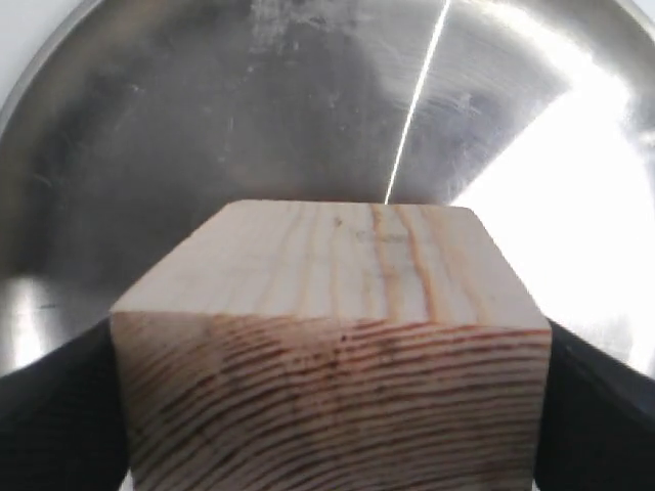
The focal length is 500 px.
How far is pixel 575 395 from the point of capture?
0.08 meters

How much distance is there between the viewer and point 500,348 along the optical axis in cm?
8.1

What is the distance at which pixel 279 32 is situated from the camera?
16.5cm

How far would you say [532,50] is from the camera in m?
0.17

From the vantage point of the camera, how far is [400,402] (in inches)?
2.90

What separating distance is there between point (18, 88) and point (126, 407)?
0.418 ft

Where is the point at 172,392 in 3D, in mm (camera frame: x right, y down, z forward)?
(-26, 29, 87)

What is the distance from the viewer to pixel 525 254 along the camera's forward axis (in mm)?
178

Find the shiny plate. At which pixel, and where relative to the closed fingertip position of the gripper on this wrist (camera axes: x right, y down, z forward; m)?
(206, 134), offset (-0.042, -0.064, 0.051)

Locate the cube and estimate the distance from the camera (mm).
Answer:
(338, 339), 82 mm

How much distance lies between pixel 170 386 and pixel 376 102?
116 millimetres

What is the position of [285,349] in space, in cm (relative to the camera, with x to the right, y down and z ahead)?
(-0.7, 2.1, 8.3)

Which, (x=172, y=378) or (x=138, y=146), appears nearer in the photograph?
(x=172, y=378)

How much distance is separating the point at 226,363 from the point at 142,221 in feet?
0.34

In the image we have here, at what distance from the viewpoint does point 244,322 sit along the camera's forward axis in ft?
0.27

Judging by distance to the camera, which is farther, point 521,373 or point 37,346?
point 37,346

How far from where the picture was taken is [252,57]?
167mm

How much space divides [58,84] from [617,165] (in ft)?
0.60

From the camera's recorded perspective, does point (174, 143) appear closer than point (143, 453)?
No
